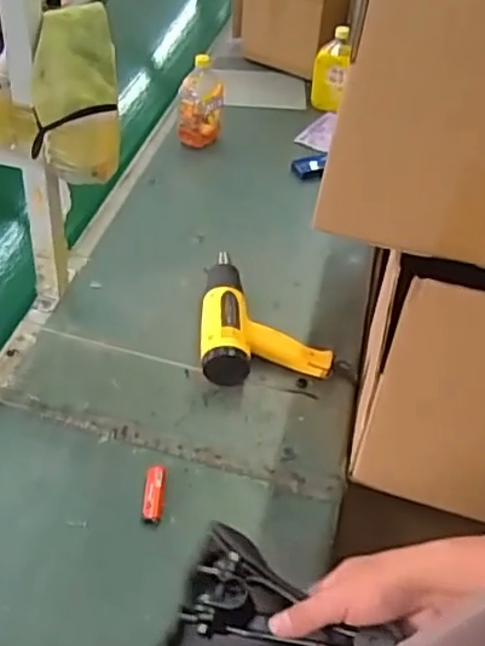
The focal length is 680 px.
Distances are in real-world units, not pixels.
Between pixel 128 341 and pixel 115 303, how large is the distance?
0.287ft

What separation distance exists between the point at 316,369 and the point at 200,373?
17.1 cm

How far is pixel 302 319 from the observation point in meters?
1.13

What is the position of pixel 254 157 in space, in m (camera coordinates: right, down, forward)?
(0.024, -0.371, 1.486)

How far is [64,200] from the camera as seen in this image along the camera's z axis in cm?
109.2

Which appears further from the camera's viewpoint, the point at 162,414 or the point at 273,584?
the point at 162,414

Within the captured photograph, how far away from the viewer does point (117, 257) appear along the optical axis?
1.18 metres

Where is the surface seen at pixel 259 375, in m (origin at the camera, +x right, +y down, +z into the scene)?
(0.020, 0.071, 1.035)

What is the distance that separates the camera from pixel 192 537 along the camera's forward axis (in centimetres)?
85.9

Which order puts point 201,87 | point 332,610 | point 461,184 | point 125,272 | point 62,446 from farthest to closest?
point 201,87
point 125,272
point 62,446
point 461,184
point 332,610

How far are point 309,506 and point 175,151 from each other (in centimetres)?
84.9

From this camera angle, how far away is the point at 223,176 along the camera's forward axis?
142.7cm

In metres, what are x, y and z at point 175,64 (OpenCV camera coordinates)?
(-0.248, -0.971, 2.422)

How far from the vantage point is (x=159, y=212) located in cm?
128.5

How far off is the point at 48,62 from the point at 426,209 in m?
0.48

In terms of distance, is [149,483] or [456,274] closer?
[456,274]

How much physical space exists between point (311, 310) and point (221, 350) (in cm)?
22.6

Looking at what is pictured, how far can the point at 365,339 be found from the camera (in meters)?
1.11

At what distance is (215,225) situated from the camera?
1287 millimetres

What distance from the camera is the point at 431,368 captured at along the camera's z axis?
776 millimetres

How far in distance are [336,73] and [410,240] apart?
3.075 ft

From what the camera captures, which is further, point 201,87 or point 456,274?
point 201,87

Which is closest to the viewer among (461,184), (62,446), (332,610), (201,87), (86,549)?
(332,610)
